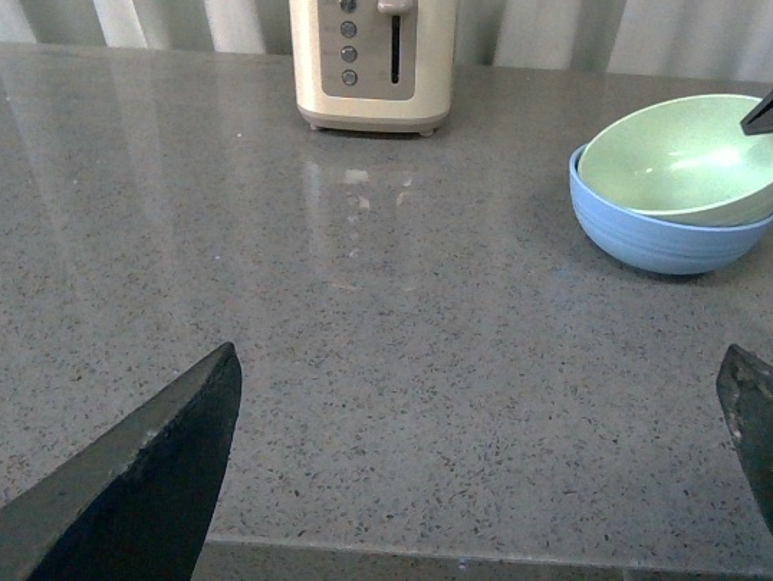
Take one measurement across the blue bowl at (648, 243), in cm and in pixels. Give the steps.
Real span ≈ 11.1 cm
Edges: (572, 193), (747, 252)
Span in pixels = √((747 - 572)² + (252 - 193)²) = 185 px
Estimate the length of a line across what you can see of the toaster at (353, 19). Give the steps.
Real span ≈ 14.3 cm
Edges: (290, 16), (454, 24)
Span in pixels = √((454 - 290)² + (24 - 16)²) = 164 px
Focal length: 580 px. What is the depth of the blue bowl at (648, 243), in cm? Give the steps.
Distance from the camera = focal length · real span / span in pixels = 580 · 11.1 / 185 = 34.8 cm
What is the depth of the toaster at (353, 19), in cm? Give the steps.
Distance from the camera = focal length · real span / span in pixels = 580 · 14.3 / 164 = 50.6 cm
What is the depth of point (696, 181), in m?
0.422
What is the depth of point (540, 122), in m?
0.619
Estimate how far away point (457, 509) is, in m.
0.238
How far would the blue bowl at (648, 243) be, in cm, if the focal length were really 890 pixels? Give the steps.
Distance from the camera = focal length · real span / span in pixels = 890 · 11.1 / 185 = 53.4 cm
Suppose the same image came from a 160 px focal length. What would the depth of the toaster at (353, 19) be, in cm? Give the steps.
Distance from the camera = focal length · real span / span in pixels = 160 · 14.3 / 164 = 14.0 cm
